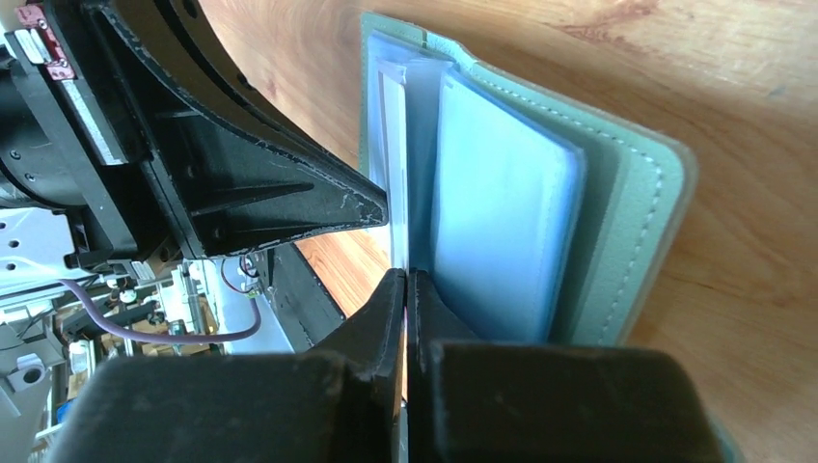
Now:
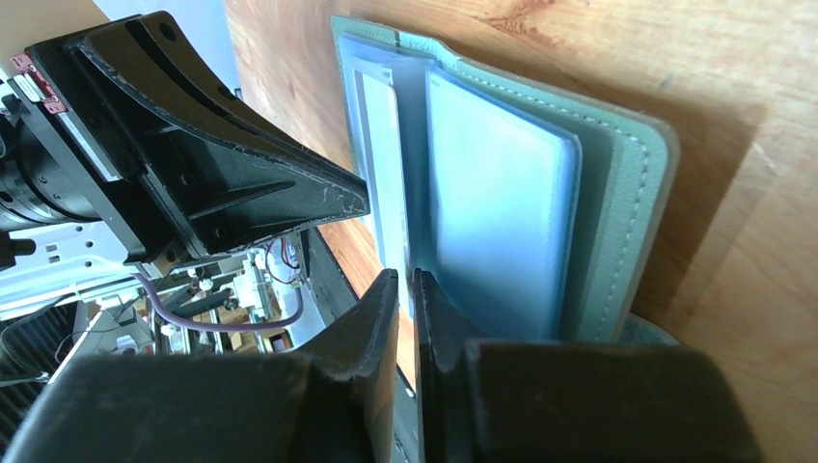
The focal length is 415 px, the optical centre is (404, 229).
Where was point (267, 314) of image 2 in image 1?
[197, 329]
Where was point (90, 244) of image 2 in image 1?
[14, 244]
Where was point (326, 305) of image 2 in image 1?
[292, 315]
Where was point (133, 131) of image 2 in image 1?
[139, 112]
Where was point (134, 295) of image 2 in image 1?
[47, 307]
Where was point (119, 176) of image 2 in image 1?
[123, 159]
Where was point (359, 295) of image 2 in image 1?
[341, 302]
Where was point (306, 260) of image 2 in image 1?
[270, 268]
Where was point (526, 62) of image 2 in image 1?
[607, 69]
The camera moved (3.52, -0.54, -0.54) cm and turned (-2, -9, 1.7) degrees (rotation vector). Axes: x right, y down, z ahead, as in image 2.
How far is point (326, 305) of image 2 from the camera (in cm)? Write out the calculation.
In image 1: (292, 315)
Lens distortion: small
Corrected for the turn = (292, 315) rotated by (2, 9, -1.7) degrees = (362, 300)
Disparity in x = 362 - 326 = 36 px
Pixels from centre = 362 - 404 = -42 px
Depth = (focal length * move right - pixels from centre * move ahead) / disparity = (415 * 3.52 - (-42) * (-0.54)) / 36 = (1460.8 - 22.68) / 36 = 1438.12 / 36 = 39.9 cm
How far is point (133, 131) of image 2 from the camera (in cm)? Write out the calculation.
In image 1: (139, 112)
Lens distortion: small
Corrected for the turn = (139, 112) rotated by (2, 9, -1.7) degrees = (218, 113)
Disparity in x = 218 - 133 = 85 px
Pixels from centre = 218 - 404 = -186 px
Depth = (focal length * move right - pixels from centre * move ahead) / disparity = (415 * 3.52 - (-186) * (-0.54)) / 85 = (1460.8 - 100.44) / 85 = 1360.36 / 85 = 16.0 cm
